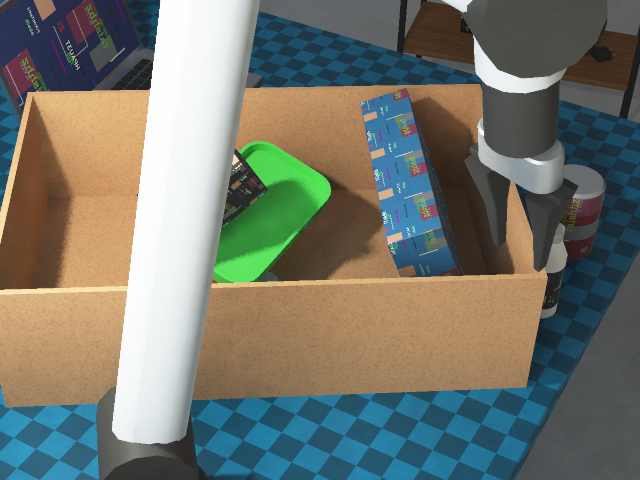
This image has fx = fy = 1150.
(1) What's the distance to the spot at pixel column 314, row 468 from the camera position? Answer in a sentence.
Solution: Its depth is about 4.1 feet.
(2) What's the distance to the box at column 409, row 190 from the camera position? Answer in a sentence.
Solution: Its depth is about 4.4 feet.
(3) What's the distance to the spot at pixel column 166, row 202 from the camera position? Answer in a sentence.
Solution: Its depth is about 3.0 feet.
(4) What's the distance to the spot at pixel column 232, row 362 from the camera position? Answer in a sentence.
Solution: Its depth is about 4.2 feet.
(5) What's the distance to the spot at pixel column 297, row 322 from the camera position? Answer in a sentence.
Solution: Its depth is about 4.1 feet.
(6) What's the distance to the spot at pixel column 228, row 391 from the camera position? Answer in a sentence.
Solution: Its depth is about 4.3 feet.
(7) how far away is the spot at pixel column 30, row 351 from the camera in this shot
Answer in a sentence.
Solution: I'd say 4.1 feet.
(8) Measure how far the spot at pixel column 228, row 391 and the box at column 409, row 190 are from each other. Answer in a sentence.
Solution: My estimate is 1.0 feet.
